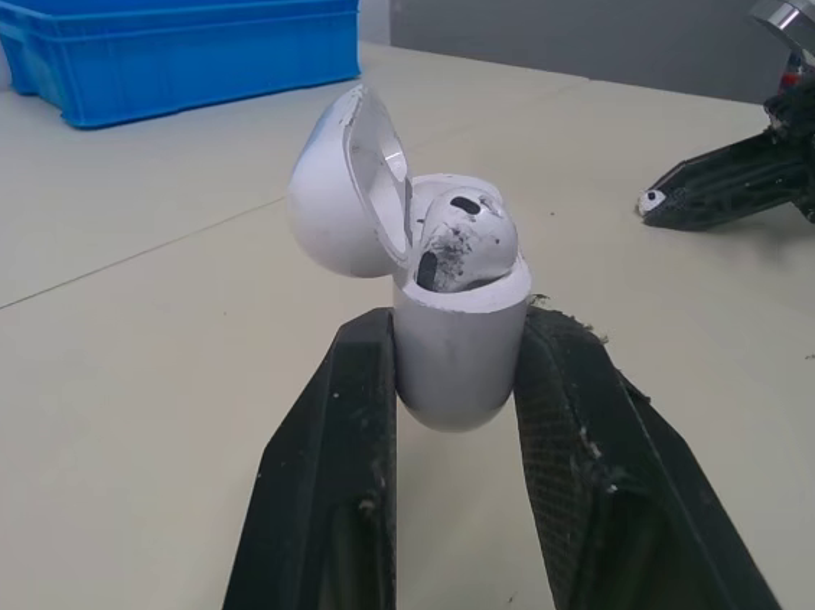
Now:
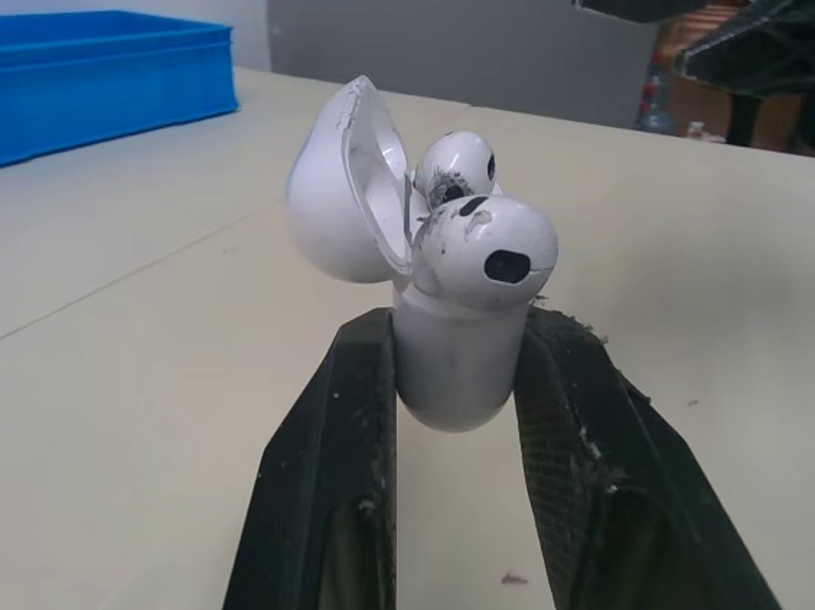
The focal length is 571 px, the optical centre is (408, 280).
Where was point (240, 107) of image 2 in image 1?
[361, 74]
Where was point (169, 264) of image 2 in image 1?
[292, 206]
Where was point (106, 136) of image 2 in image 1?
[241, 95]
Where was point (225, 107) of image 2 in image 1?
[348, 73]
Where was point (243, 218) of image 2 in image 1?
hidden
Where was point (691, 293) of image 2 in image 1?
[808, 273]
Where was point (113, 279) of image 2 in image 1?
[244, 215]
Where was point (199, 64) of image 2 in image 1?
[328, 31]
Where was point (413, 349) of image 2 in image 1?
on the gripper
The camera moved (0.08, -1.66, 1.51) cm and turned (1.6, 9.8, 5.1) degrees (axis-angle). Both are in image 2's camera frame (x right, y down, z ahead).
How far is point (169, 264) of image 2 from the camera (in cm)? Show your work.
Match in image 1: (292, 206)
Lens distortion: small
Corrected for the turn = (292, 206) rotated by (-1.6, -9.8, -5.1) degrees = (180, 234)
Disparity in y = 234 - 264 = -30 px
Pixels from centre = 234 - 280 = -46 px
Depth = (focal length * move down - pixels from centre * move ahead) / disparity = (571 * (-1.66) - (-46) * 1.51) / (-30) = (-947.86 - (-69.46)) / (-30) = -878.4 / (-30) = 29.3 cm
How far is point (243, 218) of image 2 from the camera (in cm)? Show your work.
Match in image 1: hidden, so can't triangulate
Depth by eye ~ 35.1 cm
